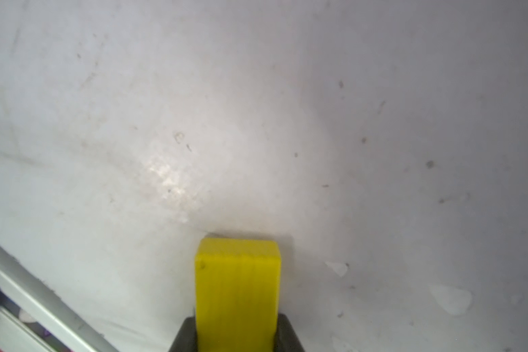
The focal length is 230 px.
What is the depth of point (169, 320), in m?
0.101
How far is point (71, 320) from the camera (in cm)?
10.8
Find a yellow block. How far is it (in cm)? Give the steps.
Location: (238, 266)
Opposite edges: (196, 322), (276, 322)
Size in the image = 276 - 196 = 80 px
Real size ≈ 2.8 cm
Depth = focal length · real size / size in the image = 230 · 2.8 / 80 = 8.1 cm
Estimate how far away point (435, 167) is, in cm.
7.6
